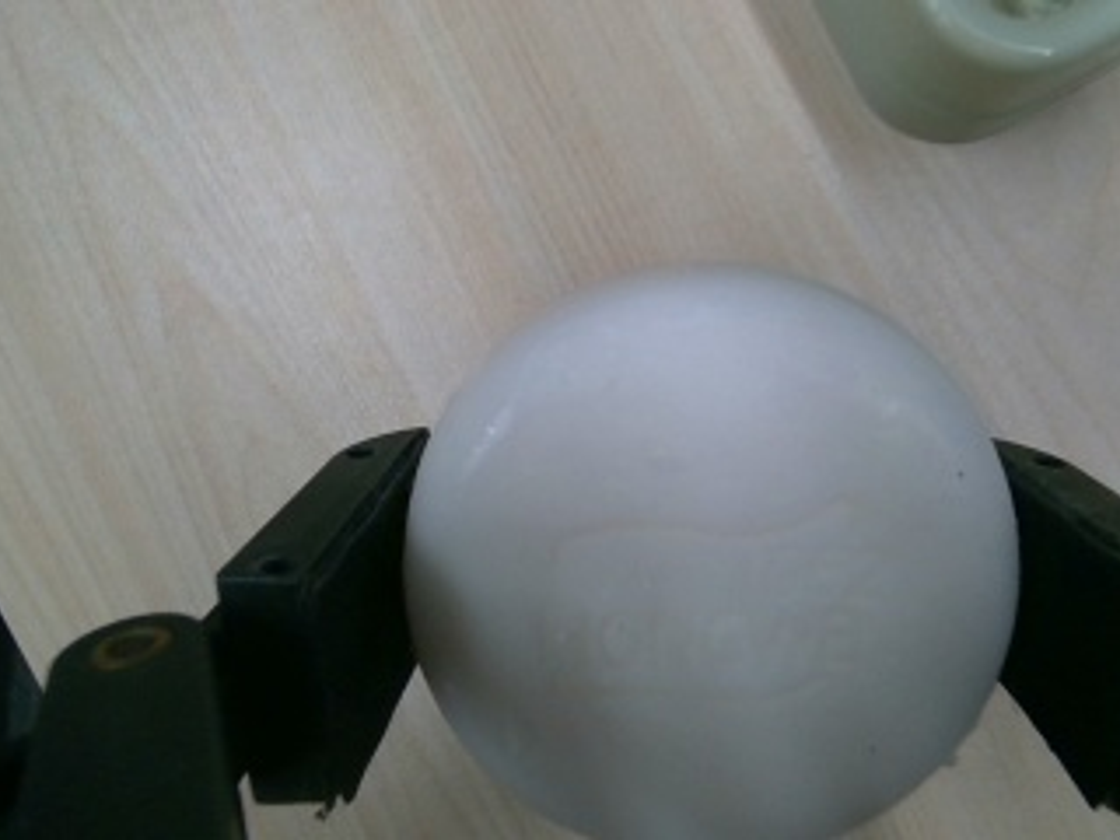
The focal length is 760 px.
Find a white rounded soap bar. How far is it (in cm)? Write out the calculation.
Position in the image: (712, 558)
Opposite edges: (407, 553), (1013, 553)
Span in the image = 1013 - 407 = 606 px
Actual span ≈ 5.9 cm
Distance from the camera = focal length · actual span / span in the image = 760 · 5.9 / 606 = 7.4 cm
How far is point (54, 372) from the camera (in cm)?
16.3
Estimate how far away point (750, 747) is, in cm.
7.1
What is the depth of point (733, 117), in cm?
15.2
